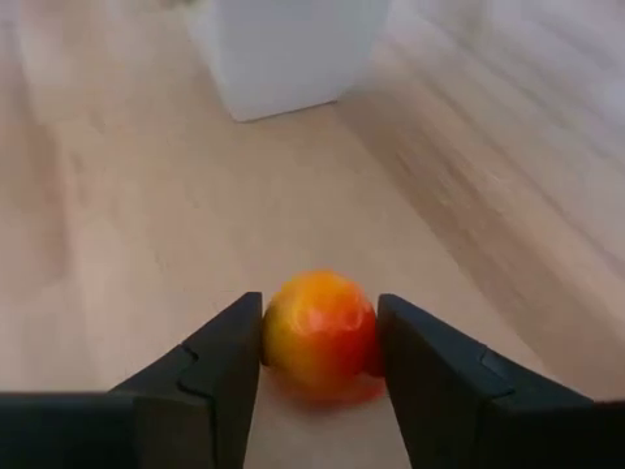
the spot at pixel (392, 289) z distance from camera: 0.133 meters
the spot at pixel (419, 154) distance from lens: 0.170 meters
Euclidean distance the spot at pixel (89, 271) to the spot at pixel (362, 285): 0.084 meters
